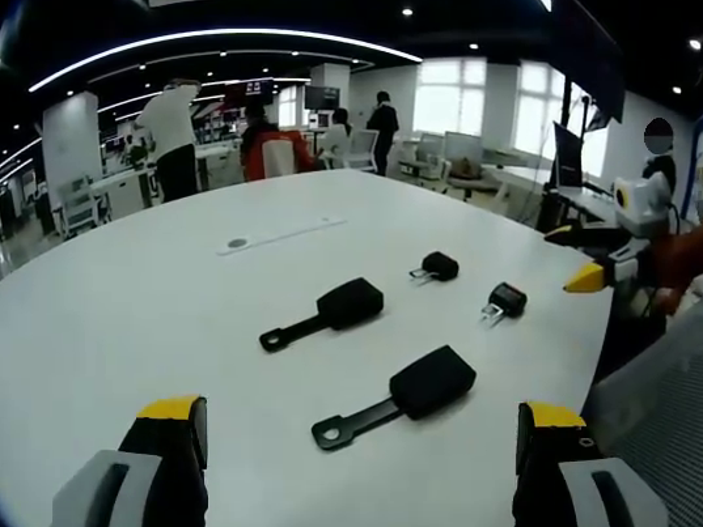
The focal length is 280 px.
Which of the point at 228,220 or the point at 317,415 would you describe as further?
the point at 228,220

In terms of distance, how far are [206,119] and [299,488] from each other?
548.0 cm

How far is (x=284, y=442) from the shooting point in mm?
194

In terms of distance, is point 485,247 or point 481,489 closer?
point 481,489

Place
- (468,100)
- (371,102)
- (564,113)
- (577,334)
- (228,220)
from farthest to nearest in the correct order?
(371,102), (468,100), (564,113), (228,220), (577,334)

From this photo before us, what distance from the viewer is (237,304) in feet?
1.189

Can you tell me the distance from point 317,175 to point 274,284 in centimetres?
88.9

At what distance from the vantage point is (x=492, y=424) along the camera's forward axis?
0.204 m

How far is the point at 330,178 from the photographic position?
113.9cm

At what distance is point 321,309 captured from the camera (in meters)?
0.337

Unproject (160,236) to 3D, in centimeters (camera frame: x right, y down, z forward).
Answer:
(-48.7, -7.5, 58.9)

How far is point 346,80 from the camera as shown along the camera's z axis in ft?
20.984

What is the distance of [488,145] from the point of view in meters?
4.511

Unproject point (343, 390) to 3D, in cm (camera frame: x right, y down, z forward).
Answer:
(-0.8, 12.2, 24.8)

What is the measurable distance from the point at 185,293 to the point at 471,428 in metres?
0.422

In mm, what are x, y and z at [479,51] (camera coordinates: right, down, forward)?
(2478, -4250, 3908)

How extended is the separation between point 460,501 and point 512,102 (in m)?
5.669

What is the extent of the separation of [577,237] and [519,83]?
543.1 cm

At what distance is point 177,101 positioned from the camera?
2356 millimetres

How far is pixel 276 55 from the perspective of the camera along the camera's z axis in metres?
5.088

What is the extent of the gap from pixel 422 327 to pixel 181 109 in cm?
345.2

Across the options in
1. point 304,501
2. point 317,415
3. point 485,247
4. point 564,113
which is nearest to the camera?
point 304,501

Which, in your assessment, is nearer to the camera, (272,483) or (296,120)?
(272,483)
